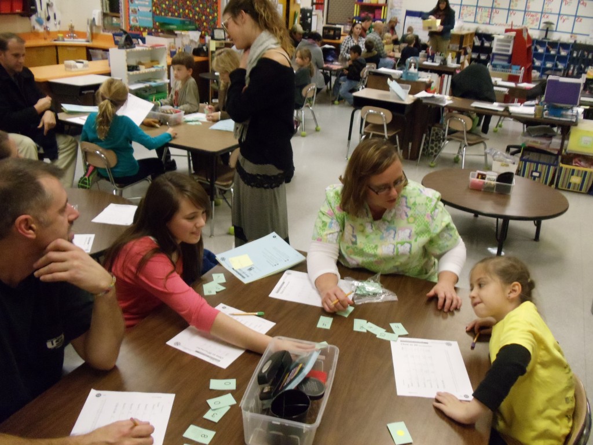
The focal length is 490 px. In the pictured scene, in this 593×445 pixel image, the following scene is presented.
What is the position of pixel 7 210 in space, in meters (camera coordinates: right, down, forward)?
(-0.65, -0.03, 1.08)

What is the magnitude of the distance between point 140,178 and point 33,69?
296 cm

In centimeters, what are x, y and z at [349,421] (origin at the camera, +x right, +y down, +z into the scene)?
(13, 49, 119)

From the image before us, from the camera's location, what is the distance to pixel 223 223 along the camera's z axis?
4105mm

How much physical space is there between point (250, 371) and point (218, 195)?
129 inches

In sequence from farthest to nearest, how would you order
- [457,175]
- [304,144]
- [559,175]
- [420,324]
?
[304,144], [559,175], [457,175], [420,324]

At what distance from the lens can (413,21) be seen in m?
11.5

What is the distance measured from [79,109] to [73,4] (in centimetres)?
488

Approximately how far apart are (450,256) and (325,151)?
4.49 metres

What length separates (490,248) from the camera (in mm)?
3951

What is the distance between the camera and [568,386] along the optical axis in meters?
1.32

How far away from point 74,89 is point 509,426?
5277mm

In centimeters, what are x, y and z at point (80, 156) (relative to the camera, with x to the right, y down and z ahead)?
(-245, -75, 551)

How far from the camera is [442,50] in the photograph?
8648mm

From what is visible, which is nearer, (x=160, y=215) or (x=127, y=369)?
(x=127, y=369)

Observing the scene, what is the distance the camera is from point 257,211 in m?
2.69

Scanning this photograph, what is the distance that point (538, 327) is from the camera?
51.8 inches

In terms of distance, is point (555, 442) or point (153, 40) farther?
point (153, 40)

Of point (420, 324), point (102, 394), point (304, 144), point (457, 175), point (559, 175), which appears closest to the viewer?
point (102, 394)

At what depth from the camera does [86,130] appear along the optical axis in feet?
11.9

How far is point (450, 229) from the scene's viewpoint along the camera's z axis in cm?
191

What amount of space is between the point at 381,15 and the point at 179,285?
1151 centimetres

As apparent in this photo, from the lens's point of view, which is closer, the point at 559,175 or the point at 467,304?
the point at 467,304
